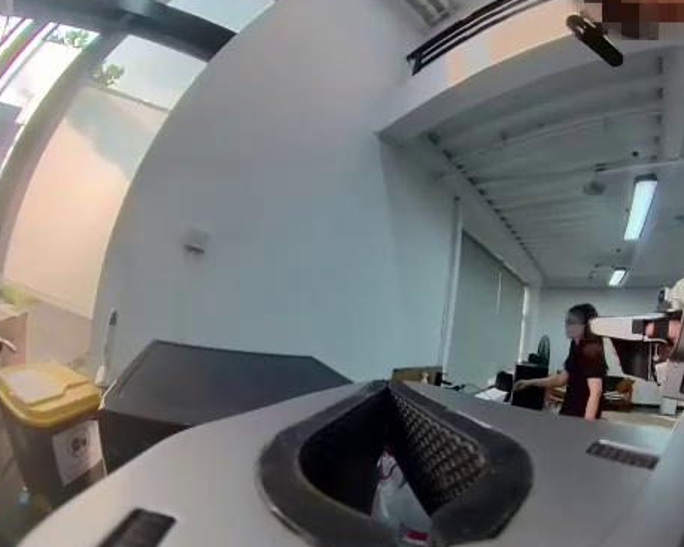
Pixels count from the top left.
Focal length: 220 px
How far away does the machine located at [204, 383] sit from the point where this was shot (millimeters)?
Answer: about 477 millimeters
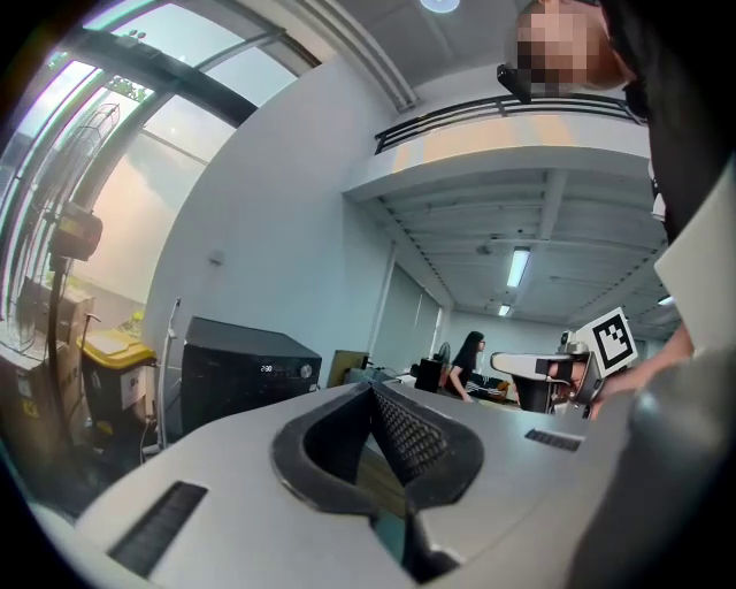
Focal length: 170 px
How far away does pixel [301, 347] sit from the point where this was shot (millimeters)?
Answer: about 936 millimeters
